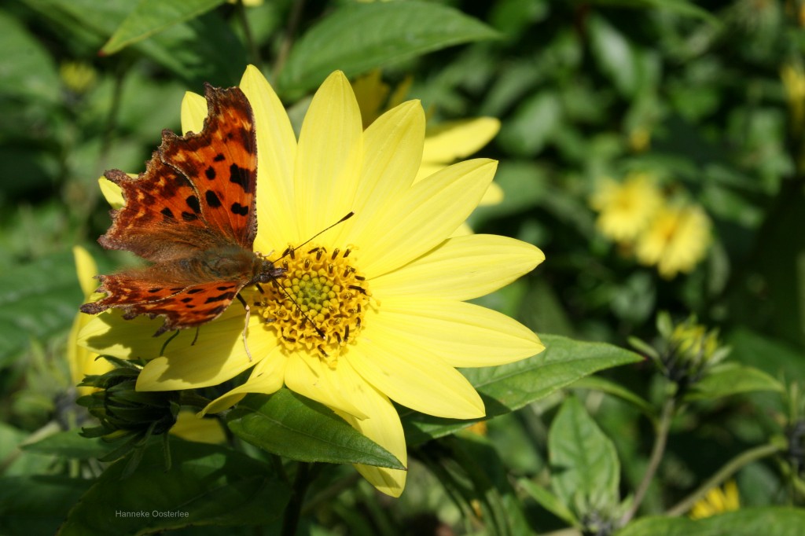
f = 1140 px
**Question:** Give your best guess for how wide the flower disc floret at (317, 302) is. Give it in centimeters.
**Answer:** 1.9 cm.

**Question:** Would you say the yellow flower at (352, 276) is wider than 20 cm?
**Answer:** No.

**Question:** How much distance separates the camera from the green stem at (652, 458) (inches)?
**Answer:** 9.1 in.

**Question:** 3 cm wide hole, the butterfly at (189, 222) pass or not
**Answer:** No.

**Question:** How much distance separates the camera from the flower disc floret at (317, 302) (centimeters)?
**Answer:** 20.3 cm.

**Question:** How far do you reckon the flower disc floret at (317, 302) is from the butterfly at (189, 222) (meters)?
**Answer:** 0.026 m.

